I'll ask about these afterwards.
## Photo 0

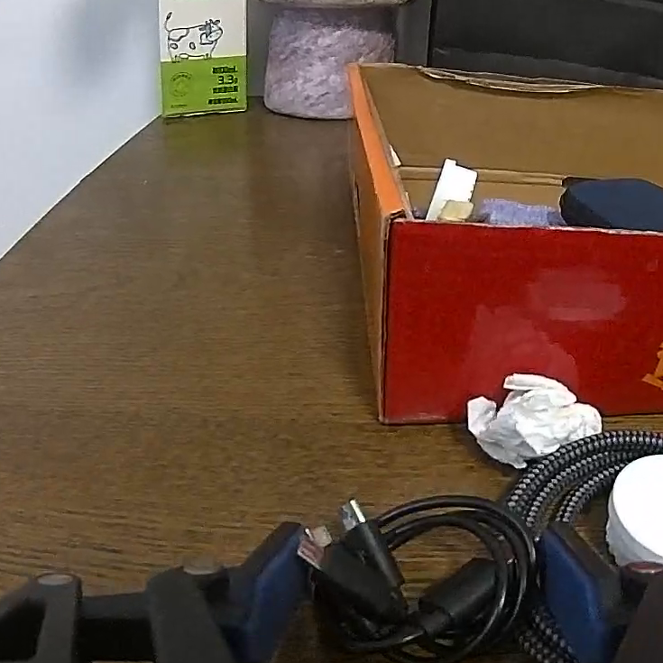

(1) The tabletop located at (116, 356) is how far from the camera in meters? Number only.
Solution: 0.237
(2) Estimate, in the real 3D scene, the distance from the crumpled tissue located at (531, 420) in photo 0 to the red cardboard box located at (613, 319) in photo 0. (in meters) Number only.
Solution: 0.040
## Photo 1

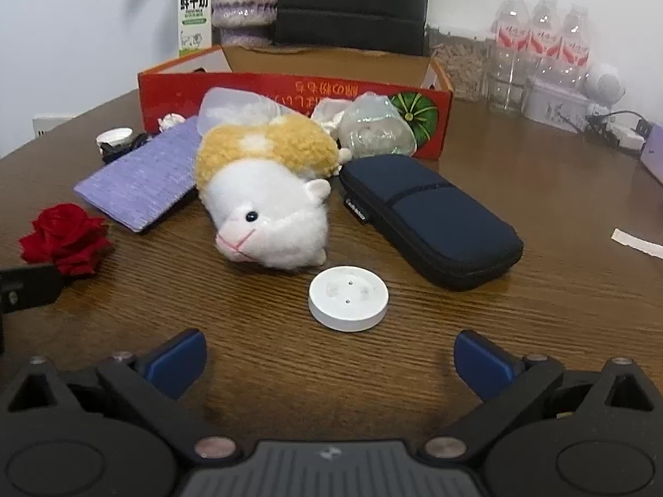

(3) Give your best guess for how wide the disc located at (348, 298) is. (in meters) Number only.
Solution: 0.041
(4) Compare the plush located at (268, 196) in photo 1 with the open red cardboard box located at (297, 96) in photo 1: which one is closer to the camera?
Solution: plush
